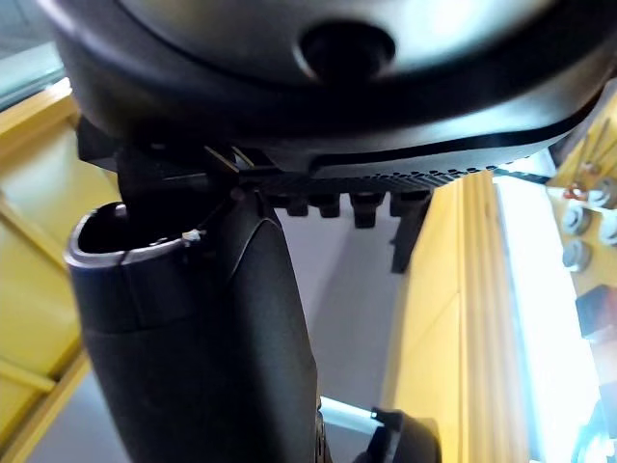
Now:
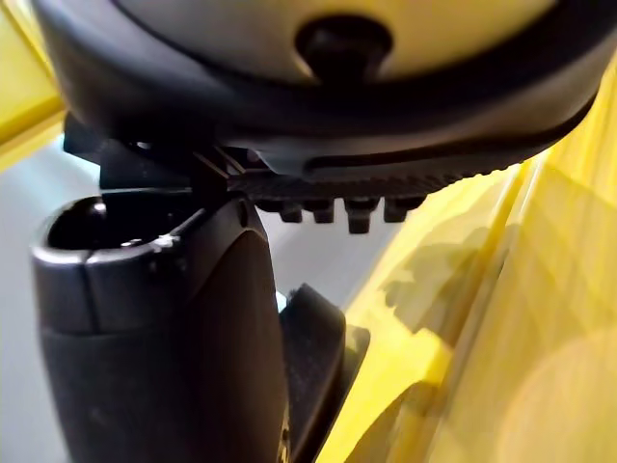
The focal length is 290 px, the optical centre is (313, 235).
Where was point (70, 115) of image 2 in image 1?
on the gripper
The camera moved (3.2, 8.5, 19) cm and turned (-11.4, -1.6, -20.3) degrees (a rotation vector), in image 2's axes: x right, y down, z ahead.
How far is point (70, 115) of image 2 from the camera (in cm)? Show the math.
In image 1: it moves with the camera, so can't triangulate
Estimated depth ≈ 6.3 cm
